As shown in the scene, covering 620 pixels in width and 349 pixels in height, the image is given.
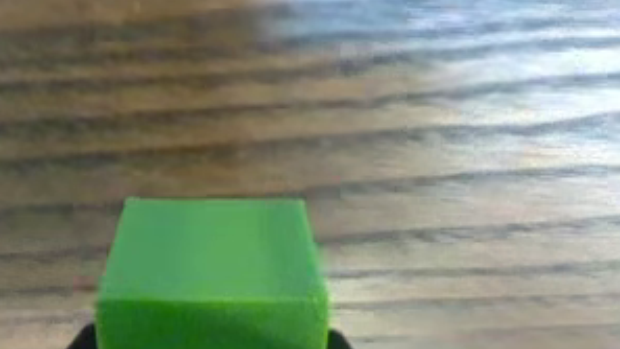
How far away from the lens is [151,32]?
107 mm

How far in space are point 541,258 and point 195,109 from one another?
72 millimetres

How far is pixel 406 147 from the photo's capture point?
12.4 cm

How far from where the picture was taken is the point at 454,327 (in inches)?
5.50

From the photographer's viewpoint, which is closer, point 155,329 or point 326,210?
point 155,329

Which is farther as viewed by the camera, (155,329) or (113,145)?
(113,145)

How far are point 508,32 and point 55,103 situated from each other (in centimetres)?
7.6

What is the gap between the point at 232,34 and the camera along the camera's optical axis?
4.34 inches

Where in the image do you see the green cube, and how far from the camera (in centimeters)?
(211,339), 7.4 centimeters

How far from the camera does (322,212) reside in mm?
125

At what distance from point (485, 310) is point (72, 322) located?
3.12 inches

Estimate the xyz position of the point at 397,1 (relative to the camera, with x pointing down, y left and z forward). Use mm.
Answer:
(-28, -14, 114)

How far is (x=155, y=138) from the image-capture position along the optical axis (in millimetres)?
114

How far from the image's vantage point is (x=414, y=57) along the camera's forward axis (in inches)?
4.64

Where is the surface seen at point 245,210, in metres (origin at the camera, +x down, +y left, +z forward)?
(0.005, 0.009, 0.093)

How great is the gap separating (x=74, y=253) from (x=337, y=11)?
6.2 centimetres

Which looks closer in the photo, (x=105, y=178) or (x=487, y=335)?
(x=105, y=178)

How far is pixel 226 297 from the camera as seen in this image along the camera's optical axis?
0.242 ft
